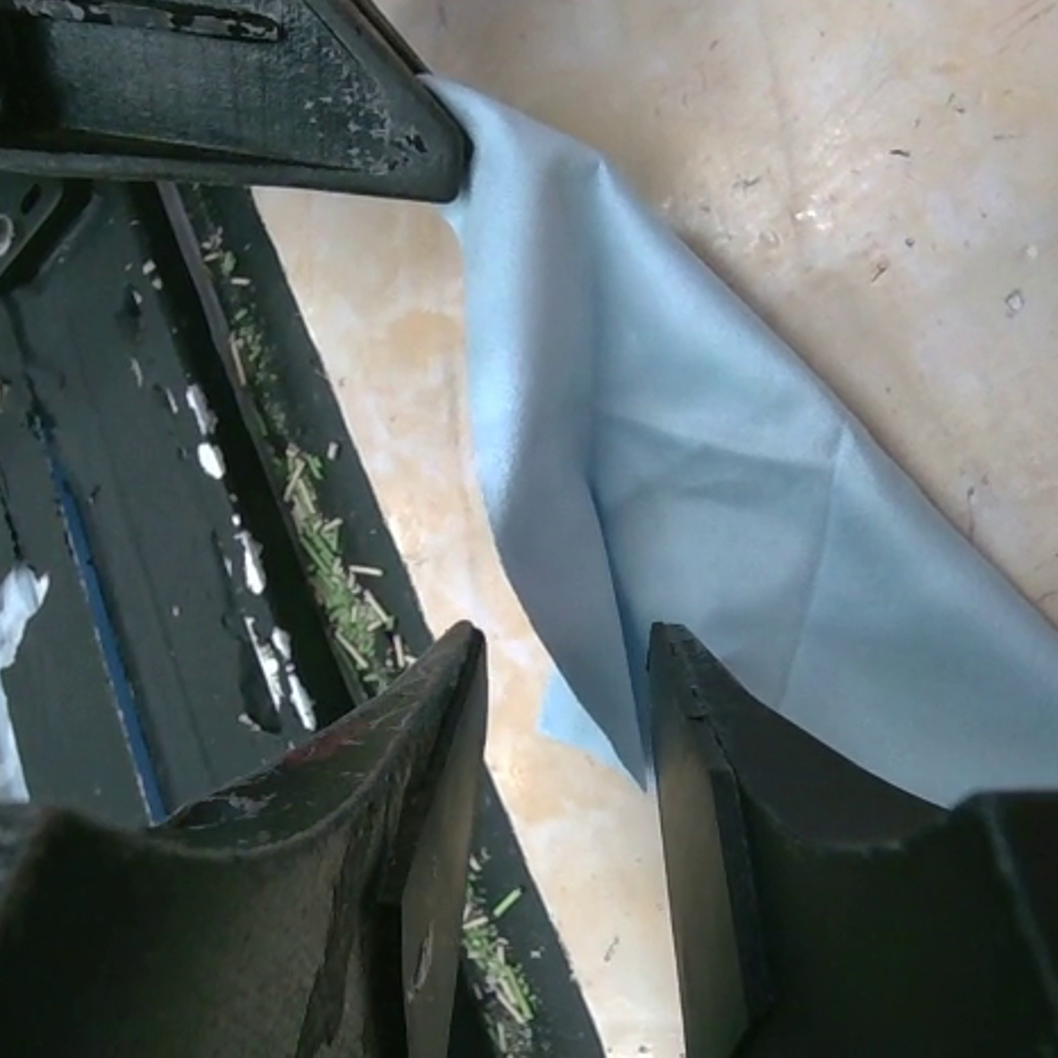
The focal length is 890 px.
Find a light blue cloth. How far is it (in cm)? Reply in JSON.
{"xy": [673, 473], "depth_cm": 16.3}
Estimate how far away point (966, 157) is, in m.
0.146
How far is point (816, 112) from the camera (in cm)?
15.9
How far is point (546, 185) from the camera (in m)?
0.149
